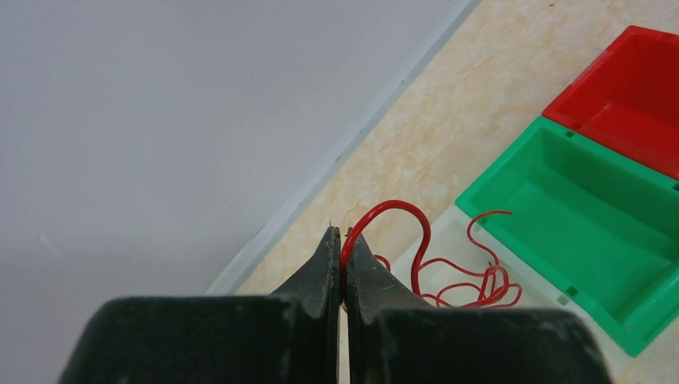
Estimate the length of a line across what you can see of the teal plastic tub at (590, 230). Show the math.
True size ≈ 12.0 cm
Edge pixels: (547, 279), (645, 167)
Apparent size = √((645 − 547)² + (279 − 167)²) = 149 px
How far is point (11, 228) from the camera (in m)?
0.35
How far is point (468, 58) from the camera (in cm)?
50.6
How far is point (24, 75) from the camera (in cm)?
29.6
